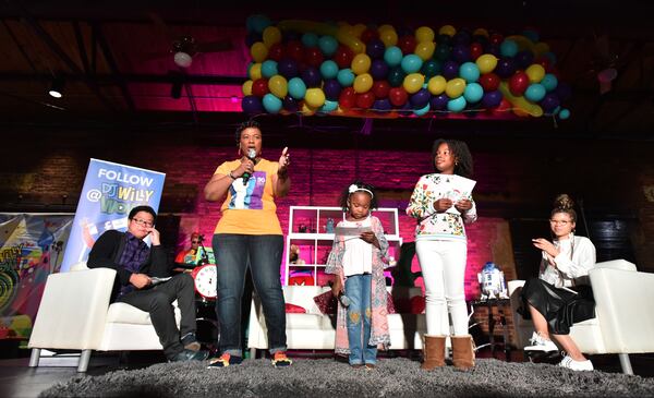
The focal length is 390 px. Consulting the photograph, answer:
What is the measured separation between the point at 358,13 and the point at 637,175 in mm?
6633

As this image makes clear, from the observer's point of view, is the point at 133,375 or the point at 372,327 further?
the point at 372,327

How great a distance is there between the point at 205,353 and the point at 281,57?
9.73 ft

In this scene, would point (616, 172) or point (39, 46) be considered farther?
point (616, 172)

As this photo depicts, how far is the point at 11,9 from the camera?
4.70m

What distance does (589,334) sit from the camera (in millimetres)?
2613

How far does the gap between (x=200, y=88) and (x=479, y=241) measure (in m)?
5.79

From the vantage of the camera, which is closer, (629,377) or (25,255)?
(629,377)

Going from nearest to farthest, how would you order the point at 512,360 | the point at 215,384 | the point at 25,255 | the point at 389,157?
the point at 215,384 → the point at 512,360 → the point at 25,255 → the point at 389,157

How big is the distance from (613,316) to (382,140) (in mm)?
5402

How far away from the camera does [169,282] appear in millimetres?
2936

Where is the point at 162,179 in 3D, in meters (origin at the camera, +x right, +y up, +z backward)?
(-2.06, 0.25, -4.93)

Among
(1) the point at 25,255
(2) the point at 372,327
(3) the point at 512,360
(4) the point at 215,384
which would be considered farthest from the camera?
(1) the point at 25,255

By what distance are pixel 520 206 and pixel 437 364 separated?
5981 mm

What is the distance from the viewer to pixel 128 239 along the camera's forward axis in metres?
3.07

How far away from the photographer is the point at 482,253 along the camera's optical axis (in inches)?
278

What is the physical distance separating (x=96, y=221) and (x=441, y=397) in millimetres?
4202

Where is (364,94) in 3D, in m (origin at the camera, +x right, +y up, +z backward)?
(0.40, 1.12, -4.20)

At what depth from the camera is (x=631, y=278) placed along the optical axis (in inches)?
109

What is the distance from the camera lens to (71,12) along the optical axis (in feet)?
14.4

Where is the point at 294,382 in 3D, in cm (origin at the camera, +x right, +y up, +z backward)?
(-14, -78, -167)

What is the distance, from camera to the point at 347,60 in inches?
164

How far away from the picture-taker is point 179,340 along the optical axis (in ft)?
8.82
